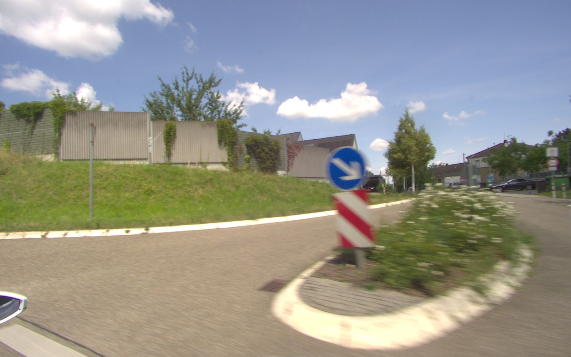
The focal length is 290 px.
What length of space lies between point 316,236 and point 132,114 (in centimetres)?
1602

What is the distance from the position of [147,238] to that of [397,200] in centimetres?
1586

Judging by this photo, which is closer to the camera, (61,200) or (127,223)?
(127,223)

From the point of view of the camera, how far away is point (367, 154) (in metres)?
4.34

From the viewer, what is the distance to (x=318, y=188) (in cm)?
2176

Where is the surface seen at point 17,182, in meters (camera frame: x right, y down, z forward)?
(-13.20, -0.09, 14.39)

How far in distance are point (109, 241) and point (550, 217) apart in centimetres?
1453

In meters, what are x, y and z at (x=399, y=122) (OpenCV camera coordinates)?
(11.18, -5.83, 28.74)

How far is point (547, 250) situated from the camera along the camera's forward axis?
603cm

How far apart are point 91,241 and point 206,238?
9.29 ft

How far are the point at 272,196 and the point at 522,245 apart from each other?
12.9 metres

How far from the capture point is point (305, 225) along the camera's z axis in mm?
9862

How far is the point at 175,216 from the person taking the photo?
10.1 meters

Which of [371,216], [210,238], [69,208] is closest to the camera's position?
[371,216]

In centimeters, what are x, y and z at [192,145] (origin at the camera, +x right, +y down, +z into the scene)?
(-616, -244, 1922)

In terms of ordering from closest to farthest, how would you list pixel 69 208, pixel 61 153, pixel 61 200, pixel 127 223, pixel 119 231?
pixel 119 231, pixel 127 223, pixel 69 208, pixel 61 200, pixel 61 153

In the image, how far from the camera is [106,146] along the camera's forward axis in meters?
18.1

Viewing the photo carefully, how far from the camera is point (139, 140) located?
18.5 m

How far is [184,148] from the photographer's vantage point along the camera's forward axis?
19120mm

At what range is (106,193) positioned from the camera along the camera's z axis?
13788 millimetres

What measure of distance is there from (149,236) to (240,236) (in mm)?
2519

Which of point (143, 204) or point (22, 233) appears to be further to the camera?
point (143, 204)

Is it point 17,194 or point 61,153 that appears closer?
point 17,194
